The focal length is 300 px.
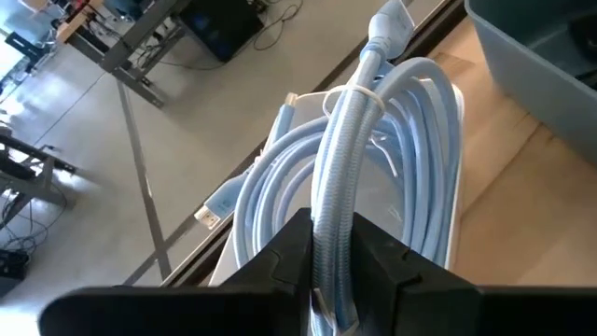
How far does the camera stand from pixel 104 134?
3.11 metres

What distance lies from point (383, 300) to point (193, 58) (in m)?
3.13

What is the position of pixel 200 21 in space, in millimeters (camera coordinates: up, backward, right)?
(1103, -2218, -746)

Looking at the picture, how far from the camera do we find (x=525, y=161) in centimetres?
22.6

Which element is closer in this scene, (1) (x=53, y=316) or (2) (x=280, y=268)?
(1) (x=53, y=316)

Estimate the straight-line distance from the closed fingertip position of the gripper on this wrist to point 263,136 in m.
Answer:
1.74

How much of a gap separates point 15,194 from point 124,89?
1.46 meters

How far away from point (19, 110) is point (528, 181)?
596.5 cm

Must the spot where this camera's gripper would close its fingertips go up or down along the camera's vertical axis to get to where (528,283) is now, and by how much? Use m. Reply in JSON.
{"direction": "down", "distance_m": 0.052}

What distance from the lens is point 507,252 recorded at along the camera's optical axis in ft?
0.66

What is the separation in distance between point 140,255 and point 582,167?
6.983 ft

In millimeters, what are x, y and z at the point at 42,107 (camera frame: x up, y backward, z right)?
(874, -4114, -3561)

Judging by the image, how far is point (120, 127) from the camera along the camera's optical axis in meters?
2.99

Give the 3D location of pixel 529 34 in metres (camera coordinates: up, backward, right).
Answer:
(0.114, -0.248, 0.190)

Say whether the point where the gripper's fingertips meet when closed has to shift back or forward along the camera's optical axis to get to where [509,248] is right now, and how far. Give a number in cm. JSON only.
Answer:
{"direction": "forward", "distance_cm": 9.3}

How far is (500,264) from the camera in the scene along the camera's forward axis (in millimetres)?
201

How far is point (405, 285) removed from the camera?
59mm

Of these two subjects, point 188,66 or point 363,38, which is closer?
point 363,38

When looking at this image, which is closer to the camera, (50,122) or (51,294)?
(51,294)

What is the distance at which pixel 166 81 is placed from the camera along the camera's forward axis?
2.90m

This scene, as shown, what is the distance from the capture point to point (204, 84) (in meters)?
2.52

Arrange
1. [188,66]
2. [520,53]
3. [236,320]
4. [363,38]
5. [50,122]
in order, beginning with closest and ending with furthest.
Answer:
[236,320] → [520,53] → [363,38] → [188,66] → [50,122]

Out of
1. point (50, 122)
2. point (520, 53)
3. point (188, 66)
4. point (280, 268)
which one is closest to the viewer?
point (280, 268)

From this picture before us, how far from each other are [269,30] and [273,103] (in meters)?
0.86

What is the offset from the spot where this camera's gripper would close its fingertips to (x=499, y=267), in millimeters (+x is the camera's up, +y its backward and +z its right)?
(-45, -91, 123)

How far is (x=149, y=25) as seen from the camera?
2.27 meters

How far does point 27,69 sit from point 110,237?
3.80 metres
